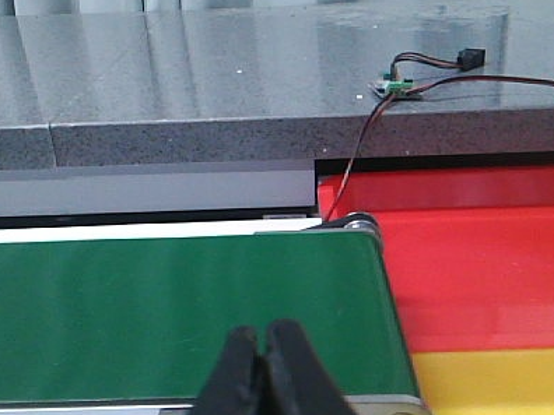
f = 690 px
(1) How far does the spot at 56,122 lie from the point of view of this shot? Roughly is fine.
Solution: Around 57 cm.
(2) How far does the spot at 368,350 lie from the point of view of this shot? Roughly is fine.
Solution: Around 32 cm.
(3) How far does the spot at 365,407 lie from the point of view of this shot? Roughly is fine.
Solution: Around 29 cm.
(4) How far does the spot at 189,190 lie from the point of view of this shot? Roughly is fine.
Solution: Around 60 cm.
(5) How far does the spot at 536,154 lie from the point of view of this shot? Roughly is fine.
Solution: Around 58 cm.
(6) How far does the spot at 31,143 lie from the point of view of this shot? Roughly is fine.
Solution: Around 58 cm.
